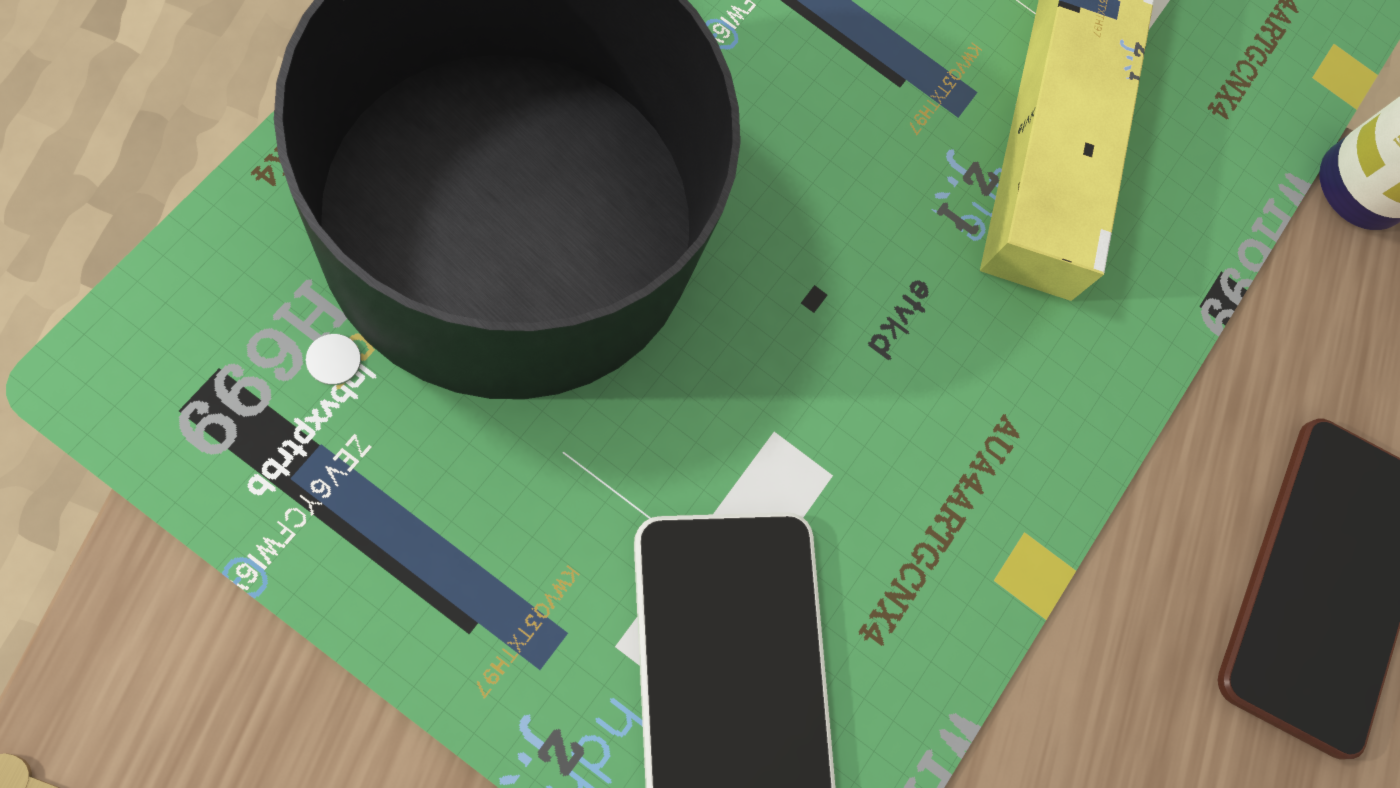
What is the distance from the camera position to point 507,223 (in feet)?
1.803

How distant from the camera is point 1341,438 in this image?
0.584m

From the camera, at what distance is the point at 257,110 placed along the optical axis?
1.287m

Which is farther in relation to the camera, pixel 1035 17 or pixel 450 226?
pixel 1035 17

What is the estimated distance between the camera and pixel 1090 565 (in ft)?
1.822

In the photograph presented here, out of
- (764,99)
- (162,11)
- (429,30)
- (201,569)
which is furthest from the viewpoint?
(162,11)

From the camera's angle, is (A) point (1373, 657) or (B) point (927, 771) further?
(A) point (1373, 657)

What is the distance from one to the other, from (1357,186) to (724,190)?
338 millimetres

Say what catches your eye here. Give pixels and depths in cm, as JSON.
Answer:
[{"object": "phone", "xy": [1322, 595], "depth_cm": 56.0}, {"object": "coin", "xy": [333, 359], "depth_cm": 52.2}]

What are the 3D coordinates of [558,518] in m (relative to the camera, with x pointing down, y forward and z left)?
(0.051, 0.521, 0.058)

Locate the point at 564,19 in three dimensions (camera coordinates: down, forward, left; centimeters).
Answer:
(-16.1, 54.3, 5.8)

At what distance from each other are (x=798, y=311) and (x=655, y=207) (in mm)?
79

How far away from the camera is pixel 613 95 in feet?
1.889

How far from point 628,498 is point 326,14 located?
22.3 centimetres

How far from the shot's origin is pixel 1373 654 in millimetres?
556

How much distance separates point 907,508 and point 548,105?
0.789ft

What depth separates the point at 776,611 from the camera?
1.693 feet

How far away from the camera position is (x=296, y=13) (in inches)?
52.16
